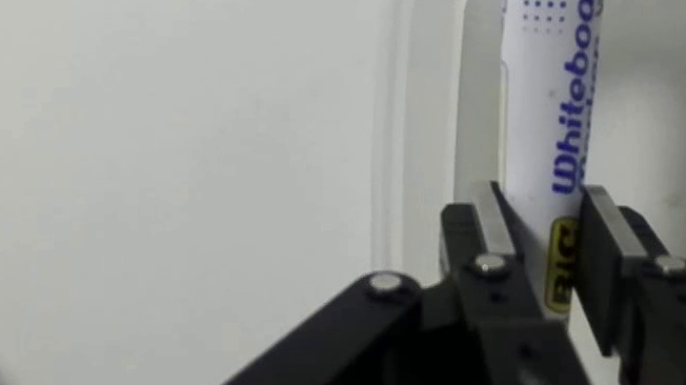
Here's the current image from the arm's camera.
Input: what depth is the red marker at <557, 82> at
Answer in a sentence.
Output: The range from the camera to the red marker at <557, 82> is 14.6 cm.
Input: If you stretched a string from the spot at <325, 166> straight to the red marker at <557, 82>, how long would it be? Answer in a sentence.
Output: The segment joining the spot at <325, 166> and the red marker at <557, 82> has a length of 11.6 cm.
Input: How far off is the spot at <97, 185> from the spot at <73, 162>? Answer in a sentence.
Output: Measured in 3D, the distance from the spot at <73, 162> to the spot at <97, 185> is 1.1 cm.
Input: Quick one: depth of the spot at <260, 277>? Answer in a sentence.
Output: The spot at <260, 277> appears at a camera distance of 27.1 cm.
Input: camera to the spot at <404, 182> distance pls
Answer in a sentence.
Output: The camera is separated from the spot at <404, 182> by 24.6 cm.
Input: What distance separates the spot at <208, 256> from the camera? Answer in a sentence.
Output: The distance between the lens and the spot at <208, 256> is 27.3 cm.
